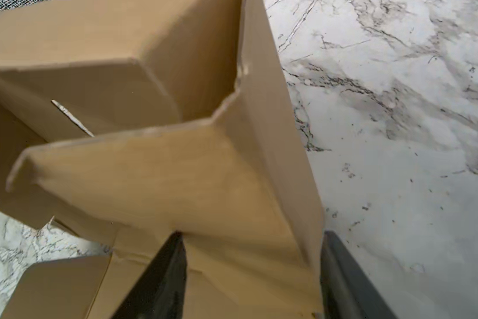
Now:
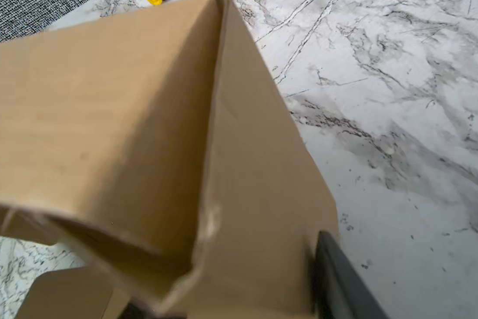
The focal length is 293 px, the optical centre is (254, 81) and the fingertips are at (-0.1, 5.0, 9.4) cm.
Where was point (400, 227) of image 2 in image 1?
[400, 172]
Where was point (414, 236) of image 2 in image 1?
[413, 180]
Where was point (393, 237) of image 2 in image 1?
[393, 181]
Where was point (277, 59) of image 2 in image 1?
[282, 28]
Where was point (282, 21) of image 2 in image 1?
out of view
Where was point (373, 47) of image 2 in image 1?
[377, 10]
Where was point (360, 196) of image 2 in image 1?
[361, 147]
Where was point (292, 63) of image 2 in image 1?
[297, 30]
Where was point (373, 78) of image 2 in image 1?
[376, 39]
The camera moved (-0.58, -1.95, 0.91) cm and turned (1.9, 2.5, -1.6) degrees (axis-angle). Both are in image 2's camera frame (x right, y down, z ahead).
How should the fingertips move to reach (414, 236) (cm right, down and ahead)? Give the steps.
Same point in image 1: (413, 180)
Lens distortion: small
With the camera's turn undone = (413, 180) rotated by (-1.9, -2.5, 1.6) degrees = (396, 193)
Parallax in y = 193 - 236 = -43 px
Pixels from centre = 193 - 81 = 112 px
Depth = (focal length × move down - pixels from centre × move ahead) / parallax = (293 × (-1.95) - 112 × 0.91) / (-43) = (-571.35 - 101.92) / (-43) = -673.27 / (-43) = 15.7 cm
Right of the camera ≈ 8.6 cm
Down from the camera ≈ 7.8 cm
From the fingertips = (right, down, depth) - fingertips = (8.6, 7.8, 15.7) - (-0.1, 5.0, 9.4) = (8.7, 2.8, 6.3) cm
Between the fingers? no
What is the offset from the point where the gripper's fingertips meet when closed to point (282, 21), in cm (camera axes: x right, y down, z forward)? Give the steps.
Same point in image 1: out of view, so can't triangulate
Depth ≈ 32.3 cm
Right of the camera ≈ 3.1 cm
Down from the camera ≈ -6.2 cm
From the fingertips = (right, down, depth) - fingertips = (3.1, -6.2, 32.3) - (-0.1, 5.0, 9.4) = (3.2, -11.2, 22.9) cm
Between the fingers? no
